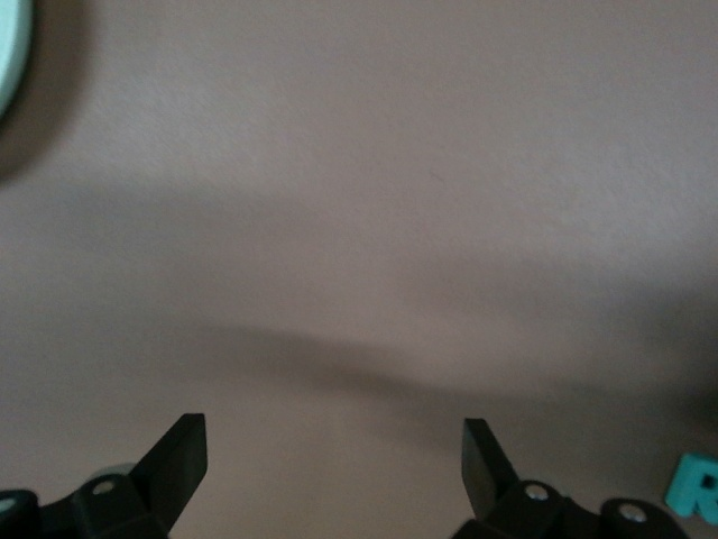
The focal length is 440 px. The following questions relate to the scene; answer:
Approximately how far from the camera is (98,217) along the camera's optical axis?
23.5cm

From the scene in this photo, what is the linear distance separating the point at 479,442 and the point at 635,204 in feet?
0.519

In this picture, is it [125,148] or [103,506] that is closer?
[103,506]

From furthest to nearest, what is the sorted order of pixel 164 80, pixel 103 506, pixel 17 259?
pixel 17 259
pixel 164 80
pixel 103 506

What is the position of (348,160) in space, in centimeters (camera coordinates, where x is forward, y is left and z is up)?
(22.2, 0.7, 5.8)

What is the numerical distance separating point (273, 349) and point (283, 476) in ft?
0.256

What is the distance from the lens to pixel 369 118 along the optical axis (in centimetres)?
21.8

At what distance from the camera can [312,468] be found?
25.2 centimetres

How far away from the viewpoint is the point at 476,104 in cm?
21.3

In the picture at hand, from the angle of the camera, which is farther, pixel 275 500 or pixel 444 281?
pixel 275 500

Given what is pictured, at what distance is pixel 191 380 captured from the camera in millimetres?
248

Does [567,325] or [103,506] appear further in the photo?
[567,325]

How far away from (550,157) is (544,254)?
48mm

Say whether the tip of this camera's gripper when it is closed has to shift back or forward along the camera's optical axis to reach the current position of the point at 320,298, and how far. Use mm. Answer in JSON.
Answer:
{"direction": "forward", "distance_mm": 71}

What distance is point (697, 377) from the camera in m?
0.229

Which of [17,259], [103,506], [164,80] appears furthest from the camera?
[17,259]

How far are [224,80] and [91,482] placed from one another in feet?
0.613

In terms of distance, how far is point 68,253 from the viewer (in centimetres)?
24.0

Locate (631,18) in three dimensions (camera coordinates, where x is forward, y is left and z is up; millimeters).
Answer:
(203, -126, 120)

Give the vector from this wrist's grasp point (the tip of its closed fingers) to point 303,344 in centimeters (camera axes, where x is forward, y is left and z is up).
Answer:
(7.6, 2.2, 2.4)

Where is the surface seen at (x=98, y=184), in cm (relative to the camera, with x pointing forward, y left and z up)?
(23.2, 14.2, 4.8)

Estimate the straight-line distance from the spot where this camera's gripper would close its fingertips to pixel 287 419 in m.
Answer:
0.092

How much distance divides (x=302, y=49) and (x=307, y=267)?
10.9 centimetres

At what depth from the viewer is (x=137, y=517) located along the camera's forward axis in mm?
97

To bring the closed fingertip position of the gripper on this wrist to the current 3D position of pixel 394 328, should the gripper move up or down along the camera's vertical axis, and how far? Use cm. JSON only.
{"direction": "up", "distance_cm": 3.3}

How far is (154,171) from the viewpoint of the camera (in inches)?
9.03

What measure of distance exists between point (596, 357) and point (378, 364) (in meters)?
0.116
